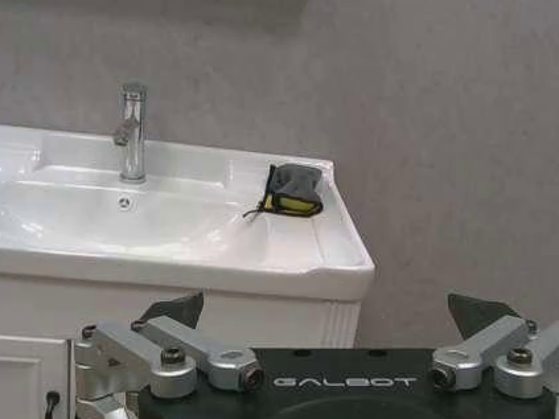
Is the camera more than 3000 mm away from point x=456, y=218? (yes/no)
no
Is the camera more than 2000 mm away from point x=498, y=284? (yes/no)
no
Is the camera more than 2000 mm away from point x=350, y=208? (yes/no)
no
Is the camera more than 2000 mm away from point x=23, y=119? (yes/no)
no
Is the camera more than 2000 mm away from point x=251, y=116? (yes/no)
no
